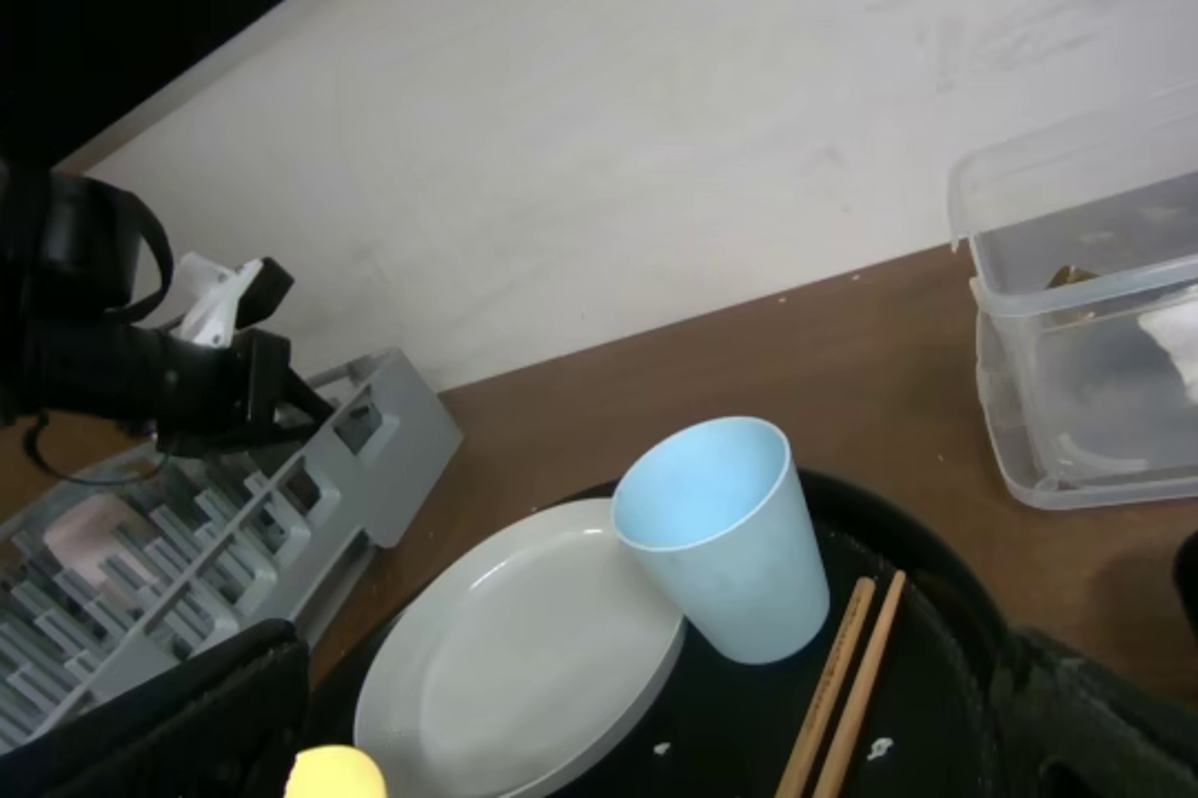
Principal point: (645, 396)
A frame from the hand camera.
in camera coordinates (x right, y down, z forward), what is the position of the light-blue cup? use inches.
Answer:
(1.1, 1.8, 12.8)
